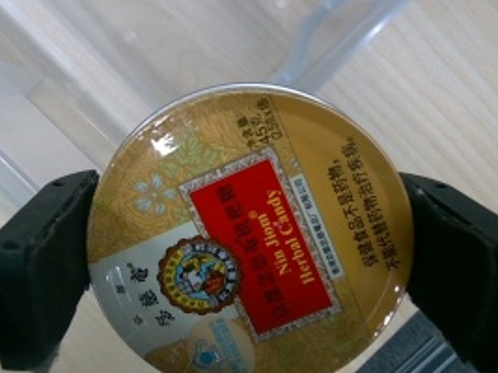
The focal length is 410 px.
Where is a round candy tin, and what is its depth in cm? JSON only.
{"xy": [250, 221], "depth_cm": 7.3}
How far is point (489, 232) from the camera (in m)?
0.07
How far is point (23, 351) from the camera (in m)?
0.07
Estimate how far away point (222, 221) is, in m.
0.07
